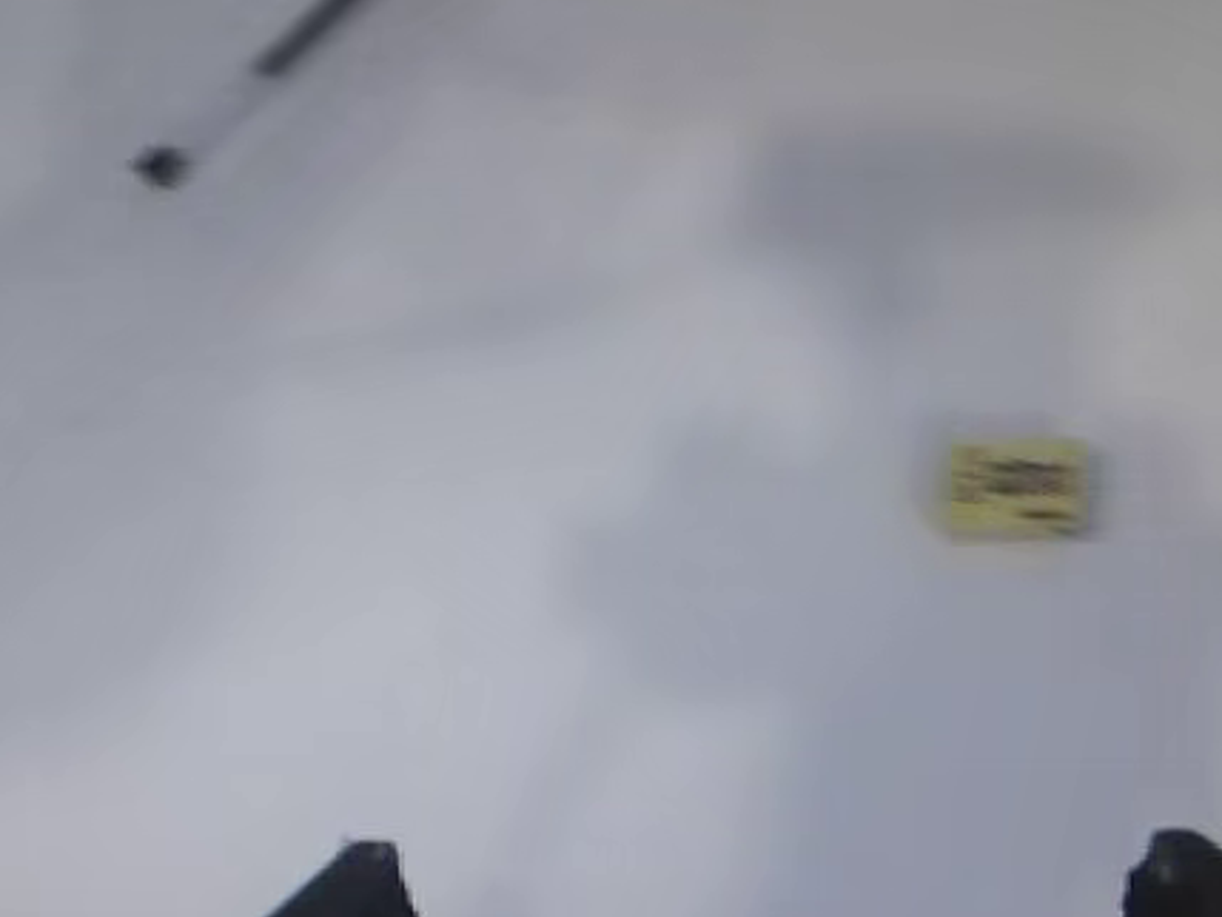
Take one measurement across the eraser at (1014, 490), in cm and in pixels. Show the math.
Physical size ≈ 2.4 cm
Edges: (1014, 437), (1014, 539)
Apparent size = 539 − 437 = 102 px
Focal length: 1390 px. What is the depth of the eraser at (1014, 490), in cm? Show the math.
Depth = focal length × physical size / apparent size = 1390 × 2.4 / 102 = 32.7 cm
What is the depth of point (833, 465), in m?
0.337
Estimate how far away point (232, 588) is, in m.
0.343
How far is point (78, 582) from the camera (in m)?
0.347
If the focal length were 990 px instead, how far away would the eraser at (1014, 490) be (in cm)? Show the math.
Depth = focal length × physical size / apparent size = 990 × 2.4 / 102 = 23.3 cm
